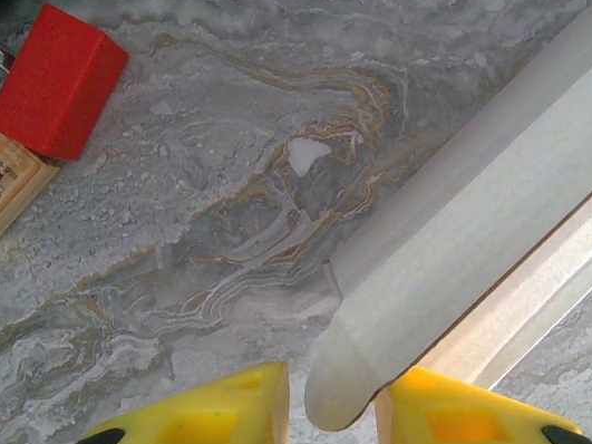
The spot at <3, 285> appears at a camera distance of 23.0 cm.
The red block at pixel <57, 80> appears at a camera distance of 19.5 cm.
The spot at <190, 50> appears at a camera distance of 22.4 cm.
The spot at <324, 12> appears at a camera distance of 22.3 cm.
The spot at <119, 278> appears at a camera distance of 23.0 cm.
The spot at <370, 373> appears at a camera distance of 8.2 cm.
